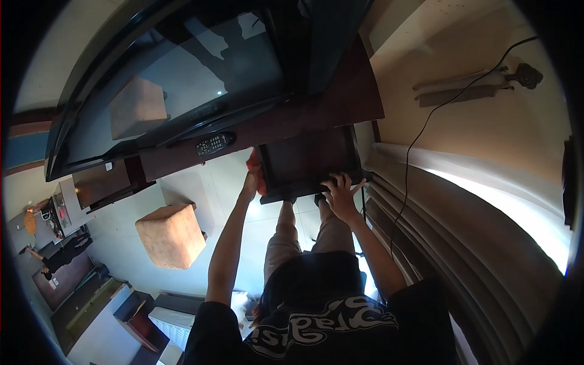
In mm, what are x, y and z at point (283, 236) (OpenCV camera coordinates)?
(-37, 222, 770)

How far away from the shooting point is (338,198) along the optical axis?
56.5cm

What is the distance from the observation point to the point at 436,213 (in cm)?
41.7

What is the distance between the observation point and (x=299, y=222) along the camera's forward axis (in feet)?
4.618

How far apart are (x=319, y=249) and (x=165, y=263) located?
1205 millimetres

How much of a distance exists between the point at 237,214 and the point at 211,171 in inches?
38.05

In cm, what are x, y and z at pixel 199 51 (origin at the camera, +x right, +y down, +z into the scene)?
(-27.8, -39.7, 41.0)

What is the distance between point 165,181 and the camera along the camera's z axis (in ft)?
4.690

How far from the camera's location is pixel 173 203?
4.968 ft

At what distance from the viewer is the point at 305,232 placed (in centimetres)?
140.8

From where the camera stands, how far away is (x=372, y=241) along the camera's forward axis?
458mm

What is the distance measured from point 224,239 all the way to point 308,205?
0.958 meters

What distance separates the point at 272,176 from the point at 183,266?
3.238 ft

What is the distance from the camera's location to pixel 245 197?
1.780 feet

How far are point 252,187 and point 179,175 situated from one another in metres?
1.160

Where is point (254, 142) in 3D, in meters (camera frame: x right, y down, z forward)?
(-0.120, -0.131, 0.579)

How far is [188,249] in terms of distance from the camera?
1161 mm

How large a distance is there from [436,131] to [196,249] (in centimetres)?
164.3
